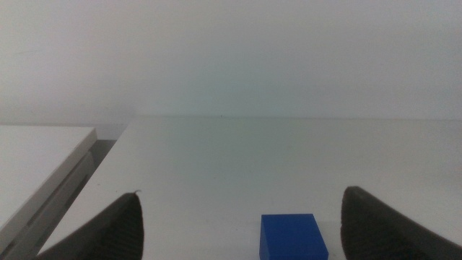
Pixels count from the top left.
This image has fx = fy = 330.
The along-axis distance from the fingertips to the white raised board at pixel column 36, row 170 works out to 32 cm.
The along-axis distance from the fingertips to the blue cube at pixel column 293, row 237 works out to 14 cm.
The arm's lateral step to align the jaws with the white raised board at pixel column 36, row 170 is 28 cm left.
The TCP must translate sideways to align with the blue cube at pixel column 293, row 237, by 5 cm right.
